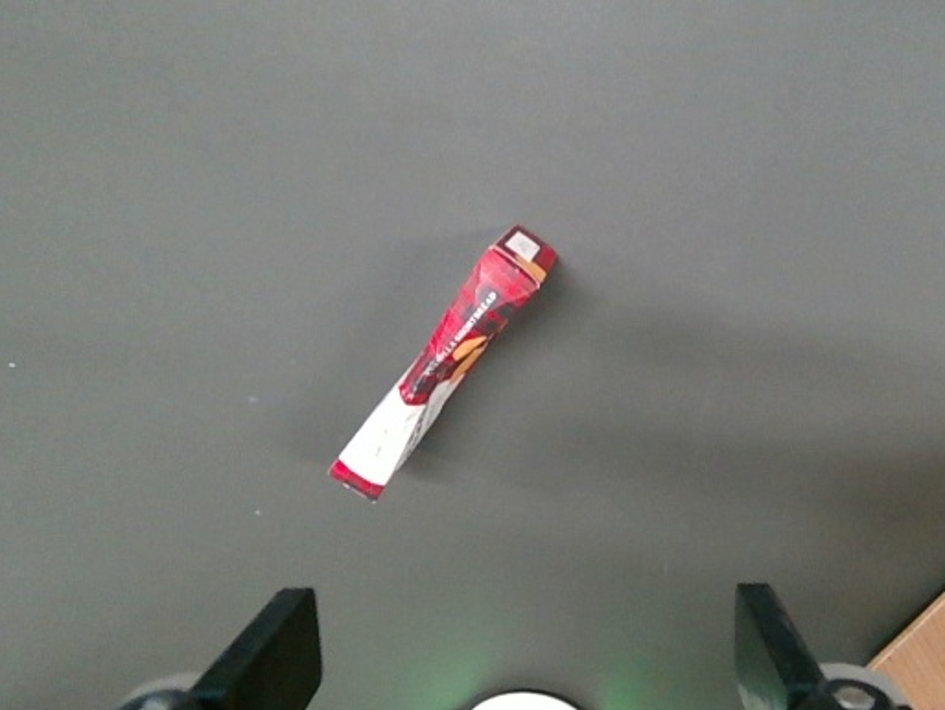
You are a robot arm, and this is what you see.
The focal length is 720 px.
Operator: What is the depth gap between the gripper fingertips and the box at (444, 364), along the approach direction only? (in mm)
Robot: 318 mm.
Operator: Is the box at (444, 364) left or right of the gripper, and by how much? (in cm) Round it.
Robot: 7 cm to the left.
